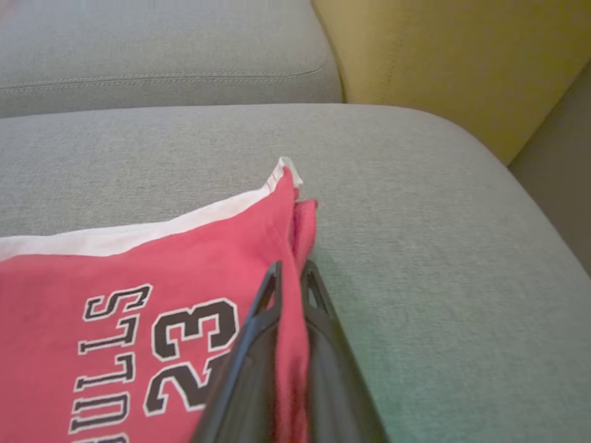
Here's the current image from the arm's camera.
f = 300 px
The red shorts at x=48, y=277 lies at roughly 13.6 centimeters from the camera.
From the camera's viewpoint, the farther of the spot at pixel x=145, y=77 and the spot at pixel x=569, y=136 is the spot at pixel x=569, y=136.
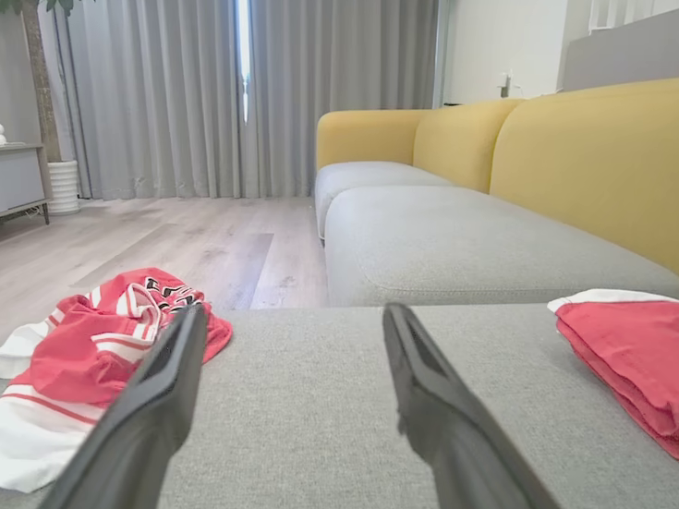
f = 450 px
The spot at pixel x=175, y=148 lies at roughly 370.5 centimeters from the camera.
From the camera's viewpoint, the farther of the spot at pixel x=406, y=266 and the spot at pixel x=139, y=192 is the spot at pixel x=139, y=192.
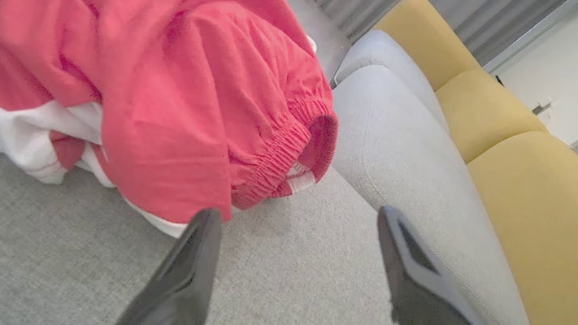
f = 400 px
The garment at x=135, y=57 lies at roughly 16.8 centimeters from the camera.
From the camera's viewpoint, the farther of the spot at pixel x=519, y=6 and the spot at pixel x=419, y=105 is the spot at pixel x=519, y=6.
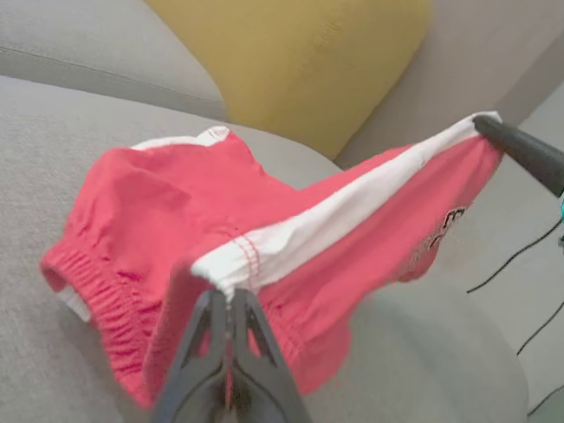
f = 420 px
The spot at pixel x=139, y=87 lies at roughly 61.8 centimeters from the camera.
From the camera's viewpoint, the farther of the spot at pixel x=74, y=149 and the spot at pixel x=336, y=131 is the spot at pixel x=336, y=131.
